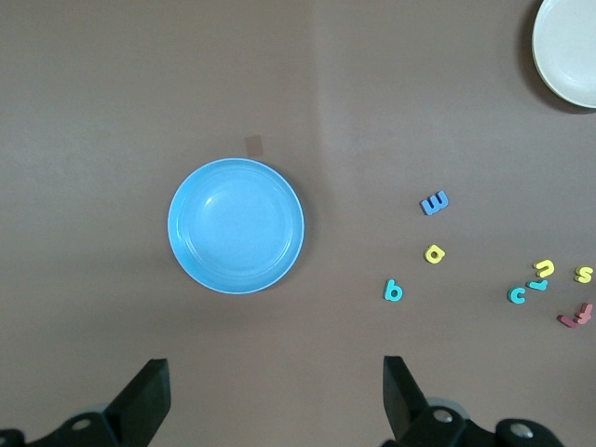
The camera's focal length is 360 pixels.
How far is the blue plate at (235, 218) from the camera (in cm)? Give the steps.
Actual span ≈ 19.8 cm
Opposite edges: (168, 226), (304, 226)
Span in the image = 304 - 168 = 136 px
Distance = focal length · actual span / span in the image = 360 · 19.8 / 136 = 52.4 cm
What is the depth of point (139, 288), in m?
0.560
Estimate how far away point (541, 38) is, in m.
0.503
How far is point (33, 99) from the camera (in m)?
0.535
